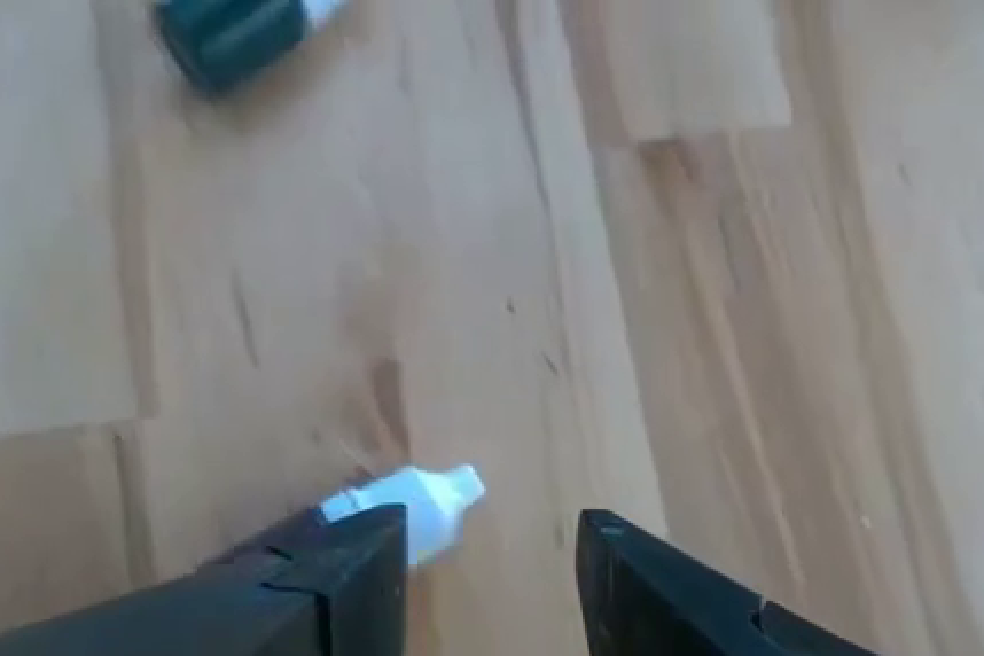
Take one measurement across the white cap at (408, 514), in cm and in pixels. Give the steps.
Actual span ≈ 1.6 cm
Edge pixels: (394, 474), (426, 562)
Span in the image = √((426 - 394)² + (562 - 474)²) = 94 px
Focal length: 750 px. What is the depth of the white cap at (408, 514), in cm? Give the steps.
Depth = focal length × actual span / span in the image = 750 × 1.6 / 94 = 12.8 cm
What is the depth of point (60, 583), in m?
0.129
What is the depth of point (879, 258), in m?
0.147
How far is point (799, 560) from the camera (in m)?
0.134
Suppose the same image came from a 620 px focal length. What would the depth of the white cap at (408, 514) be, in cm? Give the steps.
Depth = focal length × actual span / span in the image = 620 × 1.6 / 94 = 10.6 cm
